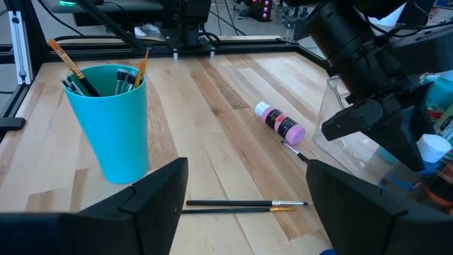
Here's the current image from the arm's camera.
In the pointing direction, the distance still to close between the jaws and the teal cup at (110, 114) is 12 cm.
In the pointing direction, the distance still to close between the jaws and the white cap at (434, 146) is 12 cm.
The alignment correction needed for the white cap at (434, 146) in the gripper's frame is 20 cm to the right and 4 cm down.
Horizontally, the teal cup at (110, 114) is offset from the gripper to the left.
